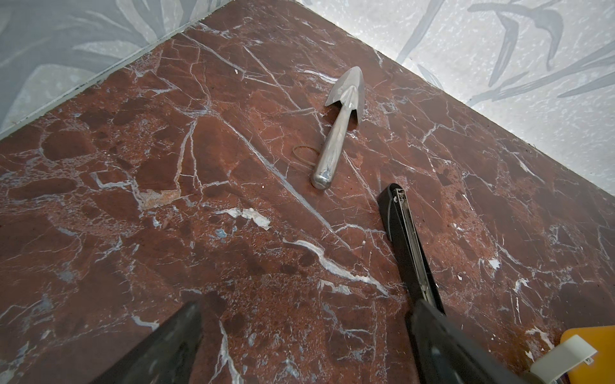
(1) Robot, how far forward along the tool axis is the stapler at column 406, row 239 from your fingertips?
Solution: 132 mm
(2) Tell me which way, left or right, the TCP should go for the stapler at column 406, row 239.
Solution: Right
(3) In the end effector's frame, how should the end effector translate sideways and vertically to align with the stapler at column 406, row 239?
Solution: Right 115 mm, then down 67 mm
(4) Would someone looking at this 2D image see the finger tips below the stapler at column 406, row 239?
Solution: Yes
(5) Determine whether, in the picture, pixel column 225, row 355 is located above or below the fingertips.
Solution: Below
